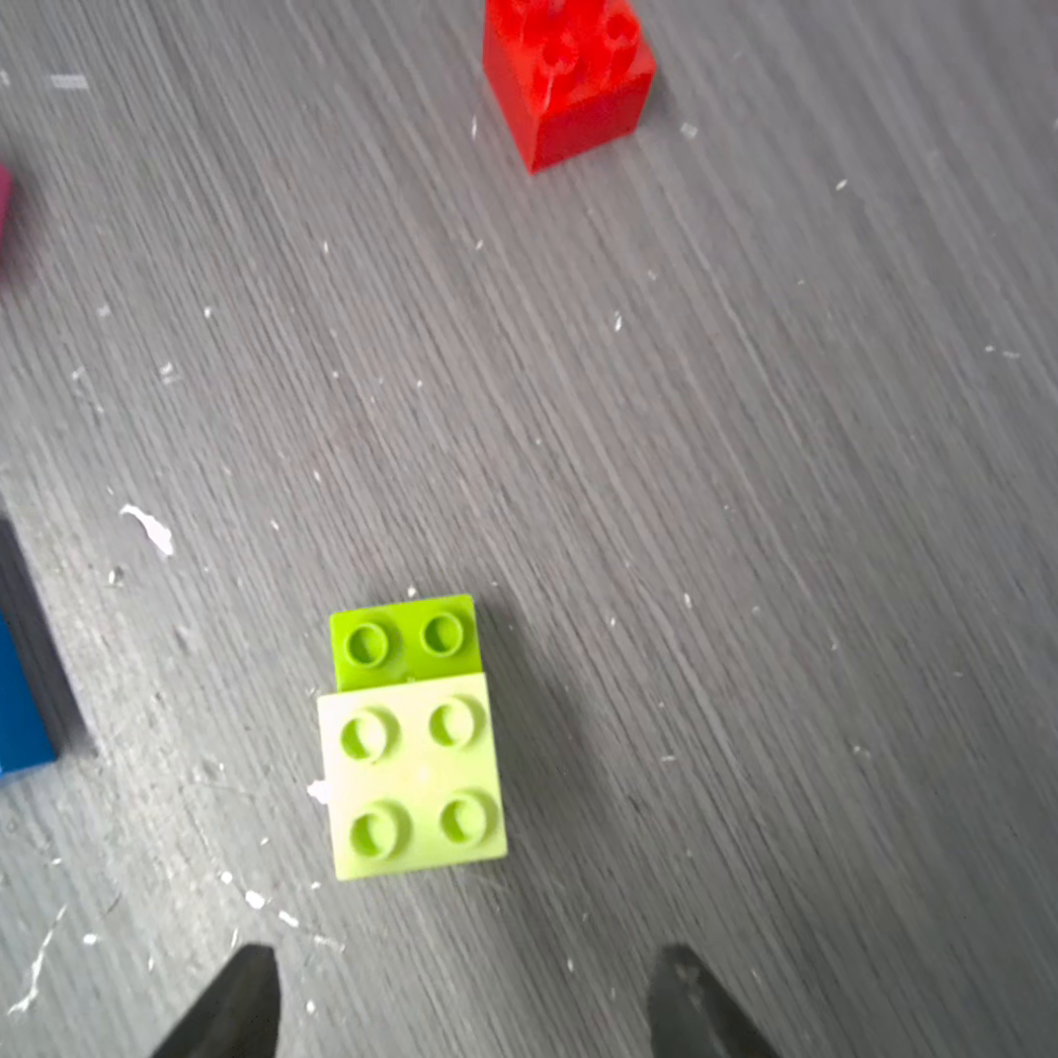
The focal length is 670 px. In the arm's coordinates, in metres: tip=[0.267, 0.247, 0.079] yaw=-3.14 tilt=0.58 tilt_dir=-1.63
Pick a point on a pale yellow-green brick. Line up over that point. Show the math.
Pale yellow-green brick: at (415, 780)
Spot straight below the gripper: (480, 858)
Offset right in the image ≈ -0.013 m
Offset up in the image ≈ 0.022 m
Image right, in the arm's axes = (cos(yaw), sin(yaw)) = (cos(-3.14), sin(-3.14)) = (-1.000, -0.002)
Image up, in the arm's axes = (-sin(yaw), cos(yaw)) = (0.002, -1.000)
Move = offset right × image right + offset up × image up = -0.013 × (-1.000, -0.002) + 0.022 × (0.002, -1.000) = (0.013, -0.022) m
Goal = tip + move = (0.267, 0.247) + (0.013, -0.022) = (0.280, 0.225) m
Distance to move = √(0.013² + (-0.022)²) = 0.026 m
Already lined up (within 0.02 m)? 0.026 ≥ 0.02, so no
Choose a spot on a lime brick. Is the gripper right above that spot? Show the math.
Lime brick: at (405, 641)
Spot straight below the gripper: (480, 858)
Offset right in the image ≈ -0.017 m
Offset up in the image ≈ 0.046 m
Image right, in the arm's axes = (cos(yaw), sin(yaw)) = (cos(-3.14), sin(-3.14)) = (-1.000, -0.002)
Image up, in the arm's axes = (-sin(yaw), cos(yaw)) = (0.002, -1.000)
Move = offset right × image right + offset up × image up = -0.017 × (-1.000, -0.002) + 0.046 × (0.002, -1.000) = (0.017, -0.046) m
Goal = tip + move = (0.267, 0.247) + (0.017, -0.046) = (0.284, 0.201) m
Distance to move = √(0.017² + (-0.046)²) = 0.049 m
Lined up (within 0.02 m)? 0.049 ≥ 0.02, so no
